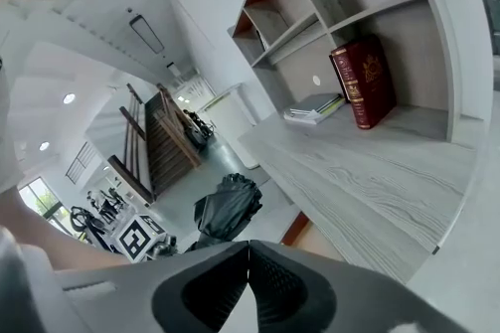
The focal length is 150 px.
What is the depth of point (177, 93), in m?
4.29
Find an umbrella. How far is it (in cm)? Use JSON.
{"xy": [224, 213], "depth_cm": 25.4}
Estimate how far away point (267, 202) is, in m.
1.26
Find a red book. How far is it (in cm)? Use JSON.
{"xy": [360, 64], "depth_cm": 26.7}
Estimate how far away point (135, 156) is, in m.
3.02
